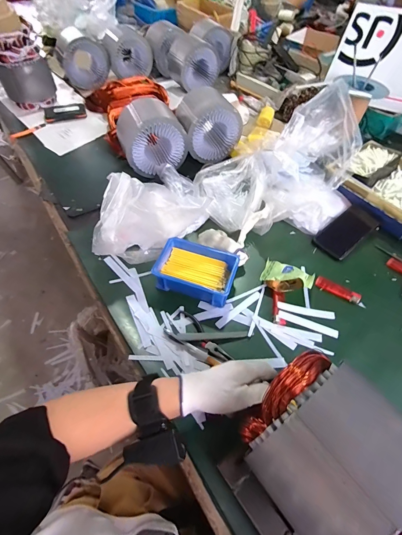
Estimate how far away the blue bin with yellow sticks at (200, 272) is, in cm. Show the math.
Edges: (155, 262), (232, 286)
Real size across the view ≈ 15.5 cm
Apparent size = sqrt((232 - 155)^2 + (286 - 262)^2) = 81 px
Focal length ≈ 280 px
Distance = focal length * real size / apparent size = 280 * 15.5 / 81 = 53.6 cm
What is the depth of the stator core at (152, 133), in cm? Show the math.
Edges: (145, 96), (176, 169)
Real size across the view ≈ 19.9 cm
Apparent size = sqrt((176 - 145)^2 + (169 - 96)^2) = 79 px
Distance = focal length * real size / apparent size = 280 * 19.9 / 79 = 70.5 cm
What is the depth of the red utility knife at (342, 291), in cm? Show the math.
Edges: (314, 282), (363, 305)
Real size across the view ≈ 10.6 cm
Apparent size = sqrt((363 - 314)^2 + (305 - 282)^2) = 54 px
Distance = focal length * real size / apparent size = 280 * 10.6 / 54 = 55.0 cm
